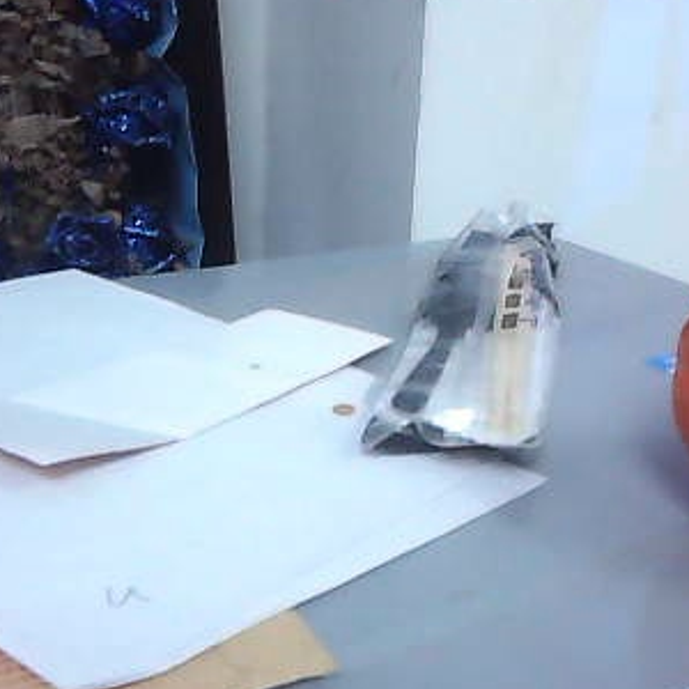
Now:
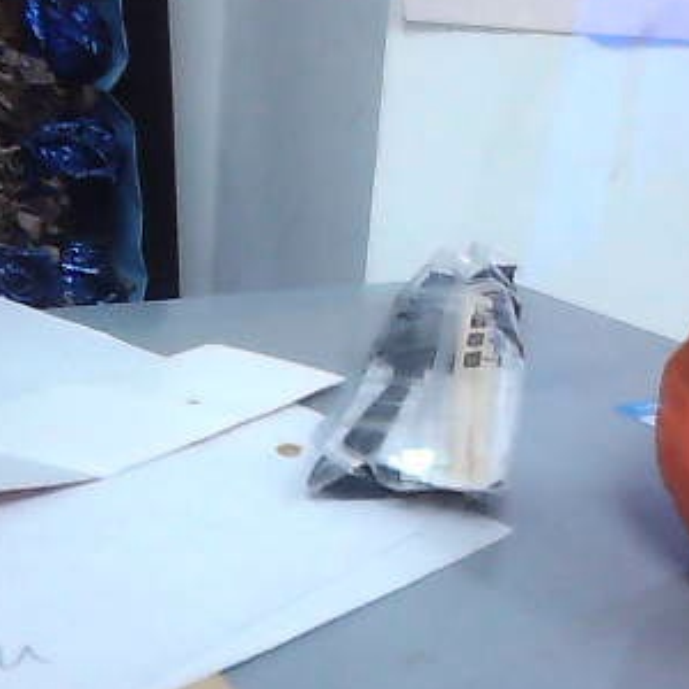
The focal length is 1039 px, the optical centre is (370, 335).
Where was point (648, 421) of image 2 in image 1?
[670, 376]
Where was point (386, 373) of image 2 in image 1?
[430, 335]
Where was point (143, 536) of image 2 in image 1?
[219, 491]
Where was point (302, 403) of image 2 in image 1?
[353, 365]
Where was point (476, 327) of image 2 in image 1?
[514, 288]
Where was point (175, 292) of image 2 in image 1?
[231, 254]
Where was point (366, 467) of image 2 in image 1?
[412, 425]
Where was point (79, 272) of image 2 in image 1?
[140, 234]
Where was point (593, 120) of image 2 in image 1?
[633, 64]
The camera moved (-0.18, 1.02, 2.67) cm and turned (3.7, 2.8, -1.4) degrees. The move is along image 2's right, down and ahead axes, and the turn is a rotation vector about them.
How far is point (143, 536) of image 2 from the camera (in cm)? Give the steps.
Match in image 1: (219, 491)
Lens distortion: small
Corrected for the turn = (219, 491) rotated by (-3.7, -2.8, 1.4) degrees = (160, 558)
Disparity in y = 558 - 536 = 22 px
Pixels from centre = 558 - 335 = 223 px
Depth = (focal length · move down - pixels from centre · move ahead) / disparity = (1039 · 1.02 - 223 · 2.67) / 22 = (1059.78 - 595.41) / 22 = 464.37 / 22 = 21.1 cm
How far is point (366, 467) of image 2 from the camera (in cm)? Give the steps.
Match in image 1: (412, 425)
Lens distortion: small
Corrected for the turn = (412, 425) rotated by (-3.7, -2.8, 1.4) degrees = (358, 493)
Disparity in y = 493 - 467 = 26 px
Pixels from centre = 493 - 335 = 158 px
Depth = (focal length · move down - pixels from centre · move ahead) / disparity = (1039 · 1.02 - 158 · 2.67) / 26 = (1059.78 - 421.86) / 26 = 637.92 / 26 = 24.5 cm
